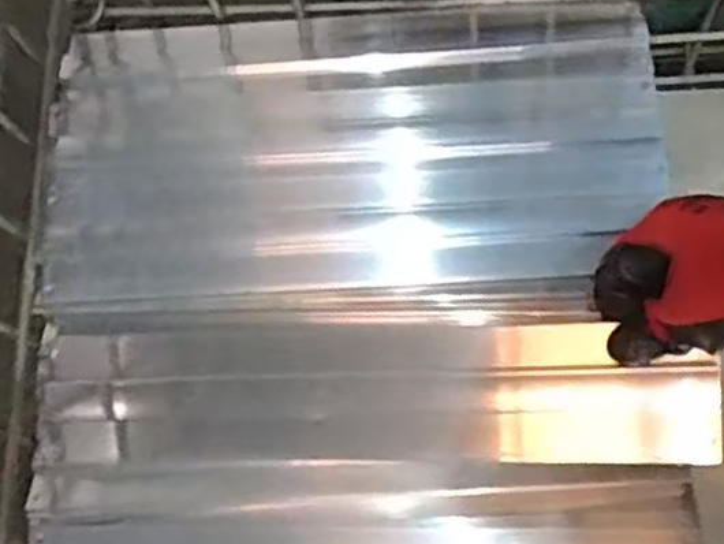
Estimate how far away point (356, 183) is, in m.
0.491
